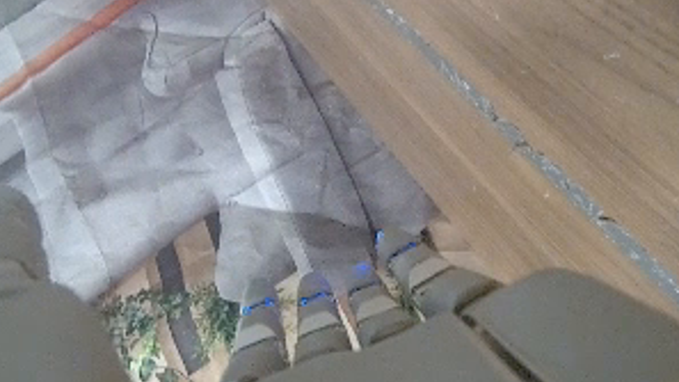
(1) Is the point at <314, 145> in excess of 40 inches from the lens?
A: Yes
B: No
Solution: B
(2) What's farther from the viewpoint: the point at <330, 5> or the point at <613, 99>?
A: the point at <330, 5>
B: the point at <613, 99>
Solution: A
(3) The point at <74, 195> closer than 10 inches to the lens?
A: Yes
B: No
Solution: B
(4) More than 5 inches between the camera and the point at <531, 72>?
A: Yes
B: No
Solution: A
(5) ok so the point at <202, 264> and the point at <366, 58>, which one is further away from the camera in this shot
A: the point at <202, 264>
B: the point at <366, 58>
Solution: A
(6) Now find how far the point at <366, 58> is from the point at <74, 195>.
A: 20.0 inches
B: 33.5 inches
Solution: A
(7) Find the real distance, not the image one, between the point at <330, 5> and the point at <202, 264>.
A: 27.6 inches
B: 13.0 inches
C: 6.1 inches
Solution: B
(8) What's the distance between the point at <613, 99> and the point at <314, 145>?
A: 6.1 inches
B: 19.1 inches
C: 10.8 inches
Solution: B
